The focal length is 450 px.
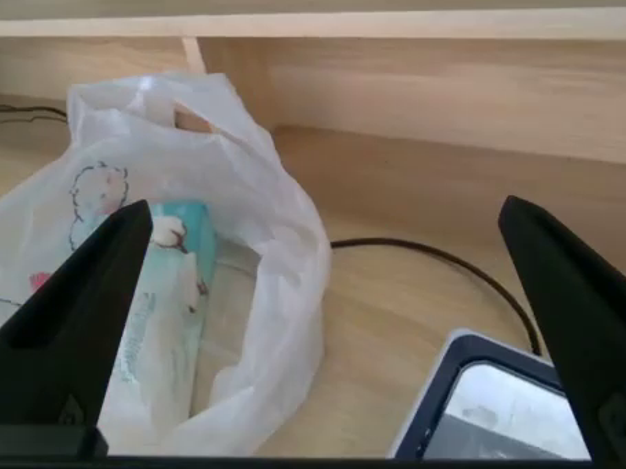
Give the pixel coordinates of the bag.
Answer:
[286,260]

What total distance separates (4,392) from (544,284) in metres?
0.106

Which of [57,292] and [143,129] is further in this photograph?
[143,129]

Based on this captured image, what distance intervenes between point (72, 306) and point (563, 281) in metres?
0.100

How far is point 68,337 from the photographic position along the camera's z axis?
7.7 centimetres

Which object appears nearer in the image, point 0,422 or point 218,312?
point 0,422

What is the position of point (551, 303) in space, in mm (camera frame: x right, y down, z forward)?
(52, 15, 100)

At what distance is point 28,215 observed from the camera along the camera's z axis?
29.8 cm

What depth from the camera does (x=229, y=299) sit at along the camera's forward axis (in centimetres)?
35.1

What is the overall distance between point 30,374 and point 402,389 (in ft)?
0.811

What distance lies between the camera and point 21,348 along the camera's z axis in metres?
0.075

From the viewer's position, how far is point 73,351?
0.078 m

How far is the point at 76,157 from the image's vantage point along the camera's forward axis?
1.079ft

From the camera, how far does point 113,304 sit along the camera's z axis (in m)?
0.096

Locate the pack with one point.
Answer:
(167, 328)

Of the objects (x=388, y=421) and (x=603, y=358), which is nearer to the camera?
(x=603, y=358)

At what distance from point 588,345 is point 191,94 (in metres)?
0.319

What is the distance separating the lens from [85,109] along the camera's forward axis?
1.092 feet

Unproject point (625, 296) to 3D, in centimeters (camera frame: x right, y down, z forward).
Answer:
(5.8, 1.2, 8.6)
